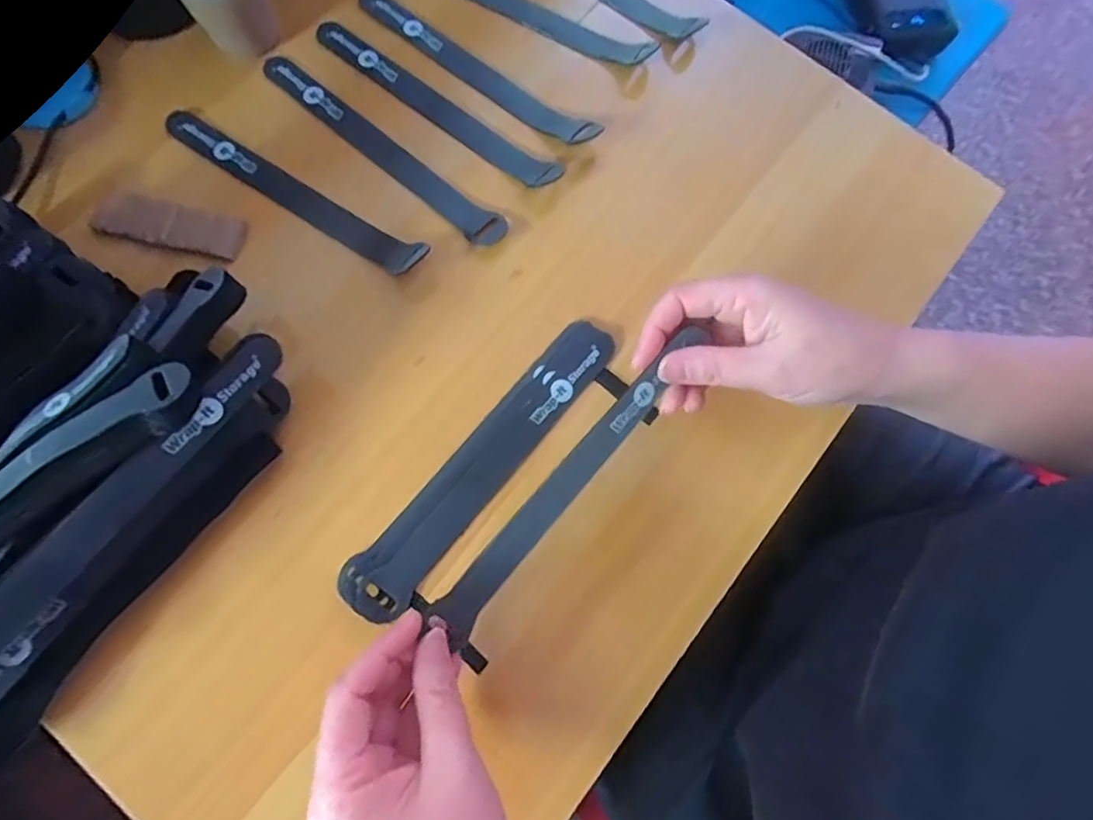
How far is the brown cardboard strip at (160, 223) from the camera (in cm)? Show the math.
Edge pixels: (96, 208), (242, 246)
True size ~ 9.3 cm
Apparent size = sqrt((242 - 96)**2 + (246 - 208)**2) = 151 px
Focal length ~ 570 px
Depth = focal length * true size / apparent size = 570 * 9.3 / 151 = 35.1 cm
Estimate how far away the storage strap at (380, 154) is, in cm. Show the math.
Edge pixels: (263, 65), (500, 239)
True size ~ 18.9 cm
Apparent size = sqrt((500 - 263)**2 + (239 - 65)**2) = 294 px
Depth = focal length * true size / apparent size = 570 * 18.9 / 294 = 36.6 cm
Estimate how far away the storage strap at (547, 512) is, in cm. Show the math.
Edge pixels: (691, 325), (450, 650)
True size ~ 20.4 cm
Apparent size = sqrt((691 - 450)**2 + (650 - 325)**2) = 405 px
Depth = focal length * true size / apparent size = 570 * 20.4 / 405 = 28.7 cm
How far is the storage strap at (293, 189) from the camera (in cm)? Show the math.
Edge pixels: (164, 122), (417, 264)
True size ~ 17.8 cm
Apparent size = sqrt((417 - 164)**2 + (264 - 122)**2) = 290 px
Depth = focal length * true size / apparent size = 570 * 17.8 / 290 = 35.0 cm
